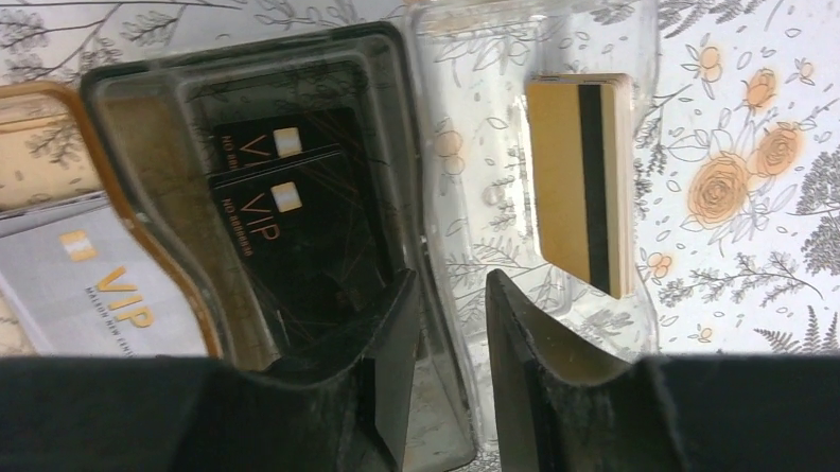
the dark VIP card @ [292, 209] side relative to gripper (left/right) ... left
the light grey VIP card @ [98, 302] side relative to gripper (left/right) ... left
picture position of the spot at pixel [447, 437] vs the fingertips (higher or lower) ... lower
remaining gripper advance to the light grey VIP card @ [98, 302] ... 8 mm
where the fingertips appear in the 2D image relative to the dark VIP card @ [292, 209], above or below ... below
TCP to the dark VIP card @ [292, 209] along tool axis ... 40 mm
